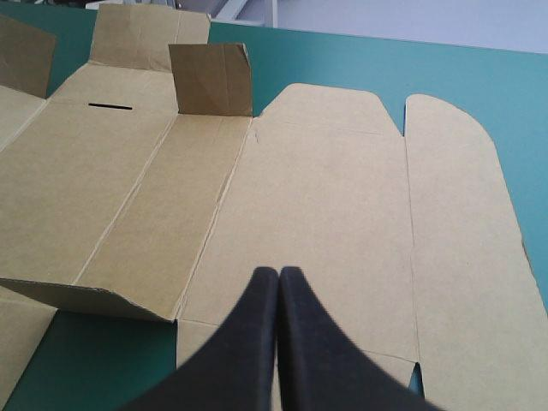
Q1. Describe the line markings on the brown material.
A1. It has long, straight crease lines running across it.

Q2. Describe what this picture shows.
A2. A large piece of brown cardboard with folds and flaps lies opened out on a green surface, with dark gripper fingers in the foreground.

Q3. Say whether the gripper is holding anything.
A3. The gripper doesn't appear to be holding anything, as its fingers are together with nothing visible between them.

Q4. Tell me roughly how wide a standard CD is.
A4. About 12 centimetres

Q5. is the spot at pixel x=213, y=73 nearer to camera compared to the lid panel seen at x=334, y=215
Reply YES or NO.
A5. NO

